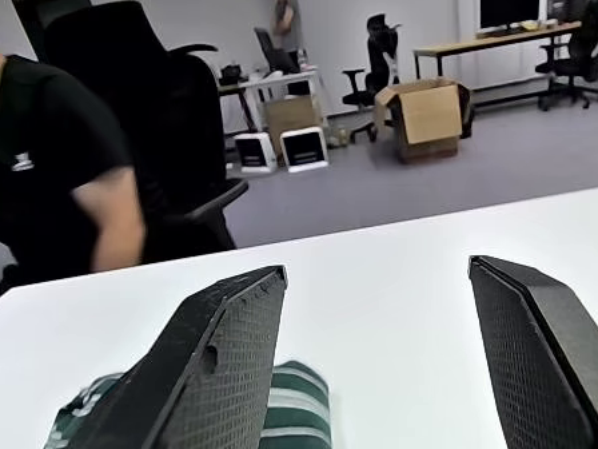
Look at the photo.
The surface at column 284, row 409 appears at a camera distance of 9.5 inches.
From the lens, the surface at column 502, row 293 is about 2.8 inches away.
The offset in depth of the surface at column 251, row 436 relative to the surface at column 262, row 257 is -17.2 inches.
